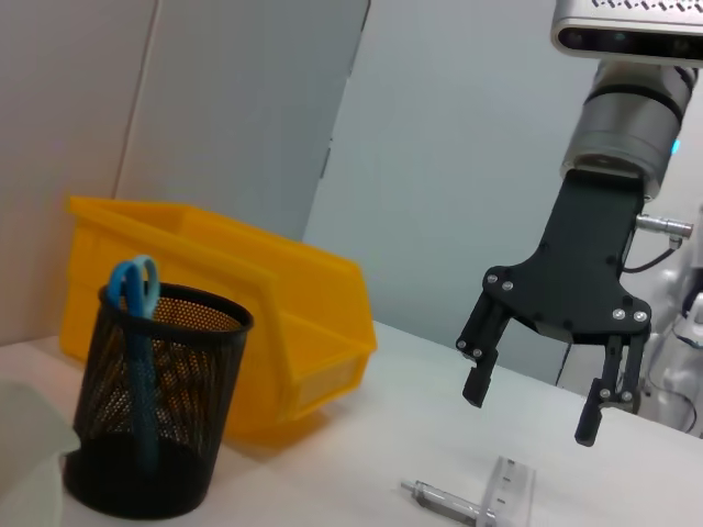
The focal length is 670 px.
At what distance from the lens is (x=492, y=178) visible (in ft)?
2.957

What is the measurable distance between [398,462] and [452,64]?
57.8cm

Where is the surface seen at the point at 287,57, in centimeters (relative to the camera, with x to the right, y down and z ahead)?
(-6.3, -23.1, 74.4)

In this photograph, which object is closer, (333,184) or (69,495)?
(69,495)

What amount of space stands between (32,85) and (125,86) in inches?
3.48

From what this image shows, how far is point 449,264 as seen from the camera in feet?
3.040

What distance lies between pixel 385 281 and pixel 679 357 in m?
1.150

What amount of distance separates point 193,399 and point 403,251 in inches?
24.28

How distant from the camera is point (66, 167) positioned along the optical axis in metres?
0.509

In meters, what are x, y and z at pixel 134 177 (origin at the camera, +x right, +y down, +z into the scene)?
(-0.181, -0.077, 0.581)

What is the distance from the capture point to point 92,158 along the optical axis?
0.530 m

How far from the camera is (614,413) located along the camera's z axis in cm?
76.1

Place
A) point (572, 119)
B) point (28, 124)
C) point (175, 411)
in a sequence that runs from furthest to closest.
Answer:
point (572, 119) > point (28, 124) > point (175, 411)

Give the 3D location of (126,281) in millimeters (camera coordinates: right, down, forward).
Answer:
(-116, 8, 357)

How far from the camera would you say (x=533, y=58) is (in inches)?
34.34

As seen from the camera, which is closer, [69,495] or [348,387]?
[69,495]

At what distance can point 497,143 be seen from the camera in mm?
894

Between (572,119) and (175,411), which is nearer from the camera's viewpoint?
(175,411)

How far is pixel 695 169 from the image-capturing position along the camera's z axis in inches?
96.82

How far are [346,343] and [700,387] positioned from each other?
4.927 feet

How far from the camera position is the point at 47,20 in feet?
1.481

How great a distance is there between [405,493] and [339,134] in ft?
1.898

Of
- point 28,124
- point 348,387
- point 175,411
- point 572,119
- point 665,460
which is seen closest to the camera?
point 175,411
